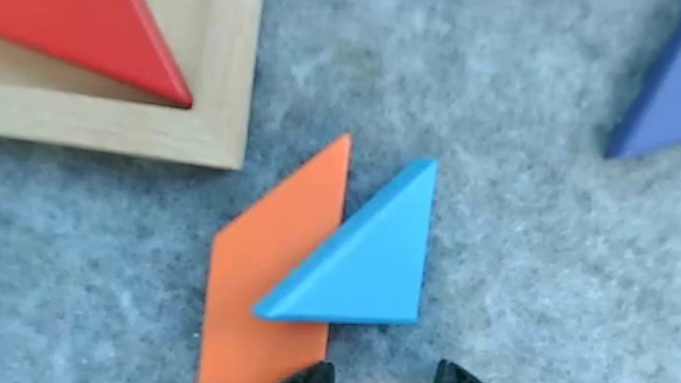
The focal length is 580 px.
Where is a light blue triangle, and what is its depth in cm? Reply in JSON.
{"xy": [362, 260], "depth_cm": 11.0}
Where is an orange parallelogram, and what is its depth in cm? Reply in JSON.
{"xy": [243, 279], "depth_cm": 11.6}
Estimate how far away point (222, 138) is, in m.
0.113
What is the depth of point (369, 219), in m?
0.110
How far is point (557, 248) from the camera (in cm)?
12.7
